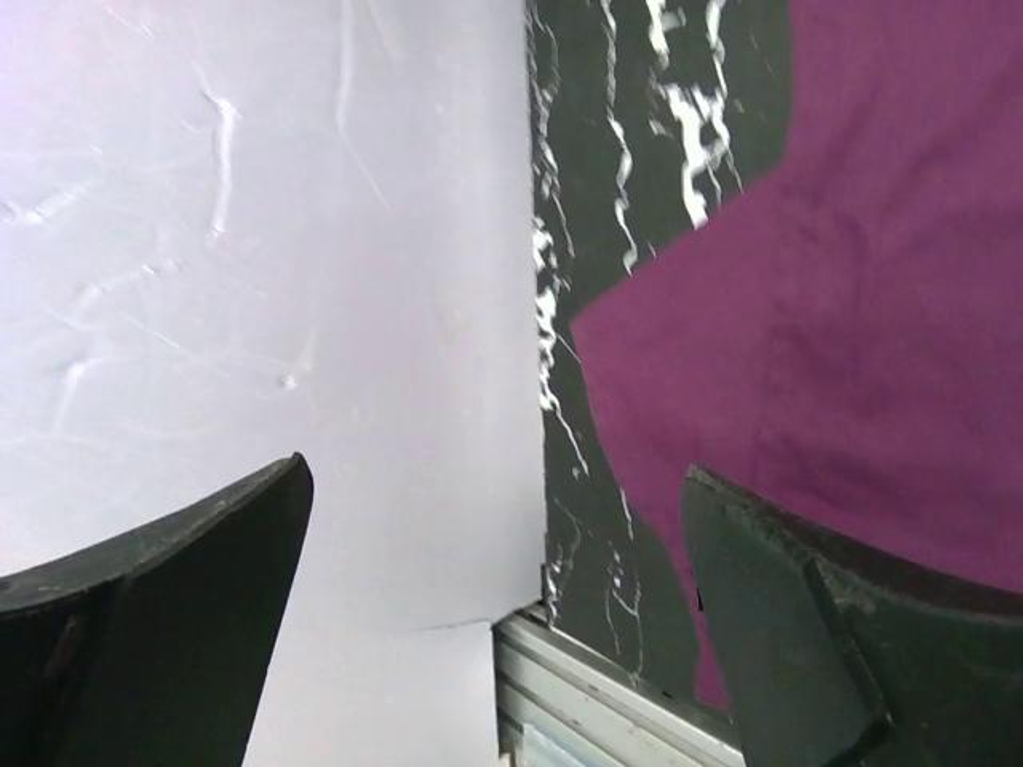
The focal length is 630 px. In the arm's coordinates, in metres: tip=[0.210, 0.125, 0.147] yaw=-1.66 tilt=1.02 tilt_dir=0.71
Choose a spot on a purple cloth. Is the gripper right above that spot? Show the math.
Purple cloth: pixel (819, 347)
Going straight down, the gripper lands at: (770, 385)
Gap right in the image: about 0.017 m
Gap up in the image: about 0.018 m
Image right, in the arm's axes = (cos(yaw), sin(yaw)) = (cos(-1.66), sin(-1.66)) = (-0.089, -0.996)
Image up, in the arm's axes = (-sin(yaw), cos(yaw)) = (0.996, -0.089)
Move = gap right * image right + gap up * image up = 0.017 * (-0.089, -0.996) + 0.018 * (0.996, -0.089) = (0.016, -0.019) m
New position = tip + move = (0.210, 0.125) + (0.016, -0.019) = (0.226, 0.106) m
Length of the move = sqrt(0.016^2 + (-0.019)^2) = 0.025 m
Lined up (within 0.02 m)? 0.025 >= 0.02, so no
